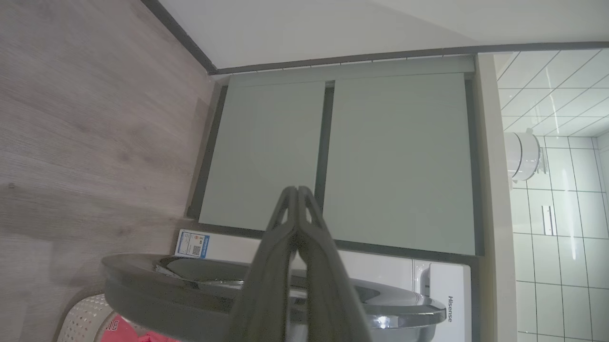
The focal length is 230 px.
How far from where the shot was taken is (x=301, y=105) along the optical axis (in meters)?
0.729

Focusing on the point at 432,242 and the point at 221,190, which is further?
the point at 221,190

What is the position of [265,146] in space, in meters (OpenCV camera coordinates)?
(-0.119, -0.107, 0.727)

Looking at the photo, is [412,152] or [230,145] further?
[230,145]

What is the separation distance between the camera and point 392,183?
2.006 ft

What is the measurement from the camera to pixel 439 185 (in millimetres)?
583

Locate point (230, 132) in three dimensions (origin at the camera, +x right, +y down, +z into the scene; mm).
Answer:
(-244, -161, 773)

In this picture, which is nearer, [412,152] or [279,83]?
[412,152]

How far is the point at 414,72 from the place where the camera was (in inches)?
26.22

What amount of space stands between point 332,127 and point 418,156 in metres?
0.251

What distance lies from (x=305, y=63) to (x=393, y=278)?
2.220 ft

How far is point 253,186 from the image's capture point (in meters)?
0.708

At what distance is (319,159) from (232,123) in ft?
1.076

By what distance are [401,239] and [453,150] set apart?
26.8 cm

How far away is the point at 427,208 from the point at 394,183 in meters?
0.101

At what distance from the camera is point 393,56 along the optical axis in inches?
26.95

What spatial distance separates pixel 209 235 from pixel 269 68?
1.901 ft

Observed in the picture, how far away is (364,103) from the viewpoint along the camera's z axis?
682mm

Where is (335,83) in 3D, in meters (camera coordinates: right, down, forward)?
(0.097, -0.301, 0.721)

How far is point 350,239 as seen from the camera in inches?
23.66

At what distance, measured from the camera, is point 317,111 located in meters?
0.712
